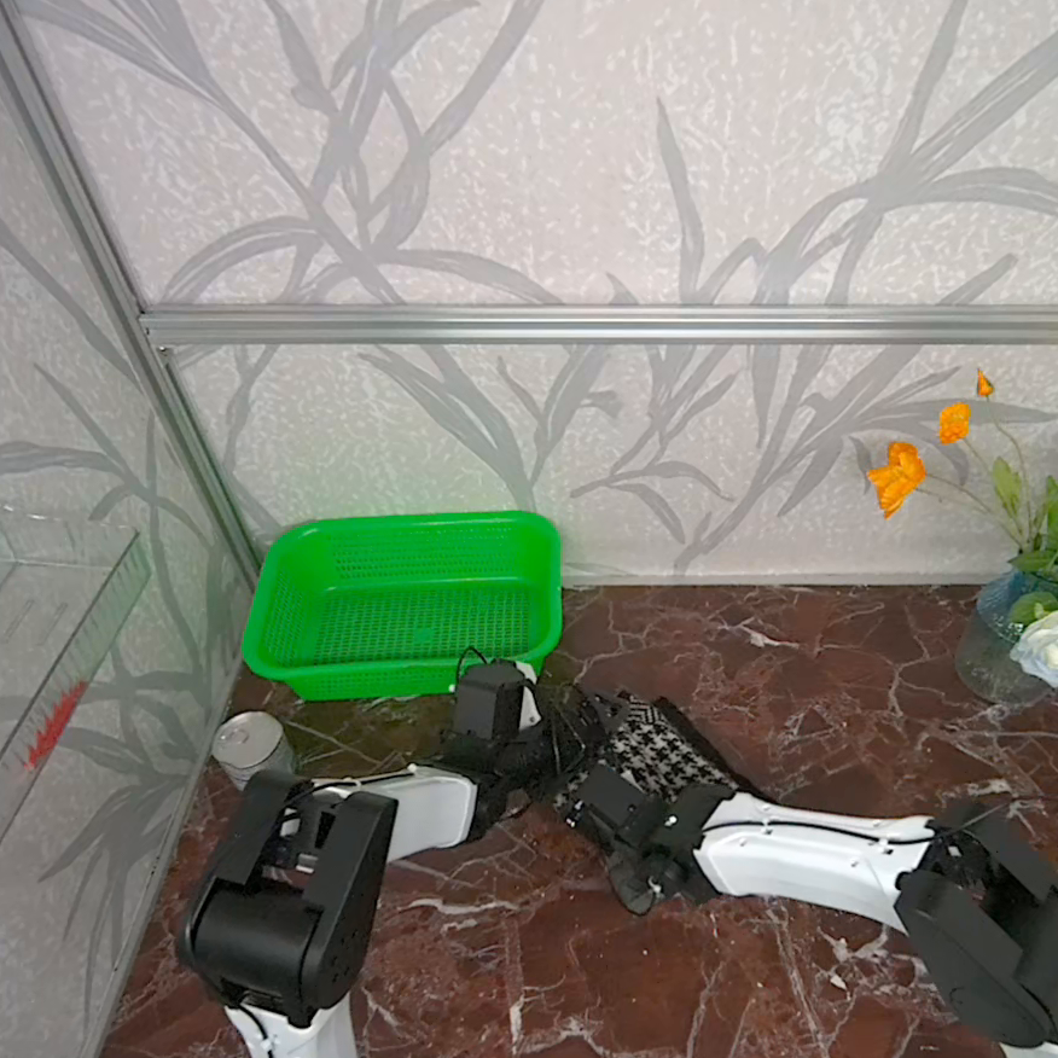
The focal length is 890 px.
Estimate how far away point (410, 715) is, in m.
1.095
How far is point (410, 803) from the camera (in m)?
0.634
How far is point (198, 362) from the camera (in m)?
1.015
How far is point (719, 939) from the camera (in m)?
0.914
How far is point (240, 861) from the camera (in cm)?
52.7
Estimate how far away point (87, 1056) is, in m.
0.884
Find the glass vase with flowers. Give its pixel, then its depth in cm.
(1042, 623), 83.0 cm
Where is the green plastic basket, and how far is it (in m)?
(338, 605), 1.207 m
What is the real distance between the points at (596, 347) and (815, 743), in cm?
52.9
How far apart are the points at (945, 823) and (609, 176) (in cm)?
69.2
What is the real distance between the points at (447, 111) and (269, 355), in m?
0.344
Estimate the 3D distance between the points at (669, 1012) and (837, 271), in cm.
78.2
